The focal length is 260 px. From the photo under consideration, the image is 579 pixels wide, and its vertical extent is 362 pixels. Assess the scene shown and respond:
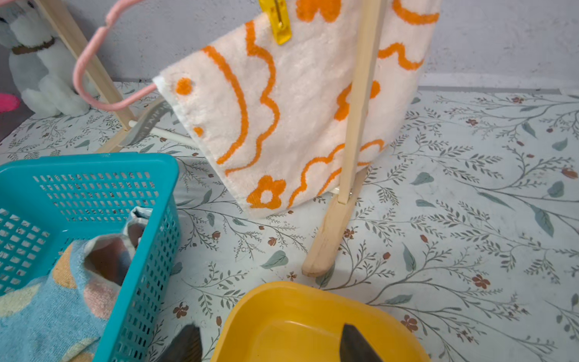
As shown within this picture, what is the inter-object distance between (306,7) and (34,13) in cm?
58.9

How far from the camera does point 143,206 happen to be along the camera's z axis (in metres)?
0.326

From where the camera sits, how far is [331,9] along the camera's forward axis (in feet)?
0.656

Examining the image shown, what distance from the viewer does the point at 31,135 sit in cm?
52.6

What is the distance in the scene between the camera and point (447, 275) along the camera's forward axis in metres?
0.289

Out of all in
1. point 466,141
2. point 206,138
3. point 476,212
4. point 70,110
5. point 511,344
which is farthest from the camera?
point 70,110

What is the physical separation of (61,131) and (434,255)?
0.718 m

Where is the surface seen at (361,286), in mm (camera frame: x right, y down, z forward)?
(78, 109, 287)

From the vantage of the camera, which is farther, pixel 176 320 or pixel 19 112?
pixel 19 112

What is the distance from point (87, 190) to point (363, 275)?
1.181 ft

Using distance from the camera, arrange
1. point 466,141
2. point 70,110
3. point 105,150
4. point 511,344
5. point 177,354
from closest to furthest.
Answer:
point 177,354
point 511,344
point 466,141
point 105,150
point 70,110

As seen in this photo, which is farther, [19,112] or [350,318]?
[19,112]

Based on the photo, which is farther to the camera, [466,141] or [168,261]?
[466,141]

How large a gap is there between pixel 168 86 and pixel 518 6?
0.540 m

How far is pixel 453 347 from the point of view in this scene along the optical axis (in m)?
0.248

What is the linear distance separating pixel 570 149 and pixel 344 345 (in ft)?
1.548

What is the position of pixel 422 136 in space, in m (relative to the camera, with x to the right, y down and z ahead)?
(0.205, -0.064, 0.423)

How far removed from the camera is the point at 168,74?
16.9cm

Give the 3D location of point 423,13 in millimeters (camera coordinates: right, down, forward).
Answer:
(111, -130, 232)

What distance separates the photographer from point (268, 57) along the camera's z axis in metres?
0.200

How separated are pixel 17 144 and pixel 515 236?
87.7cm

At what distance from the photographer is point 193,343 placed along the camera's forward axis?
82 mm

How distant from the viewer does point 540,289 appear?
27.6cm
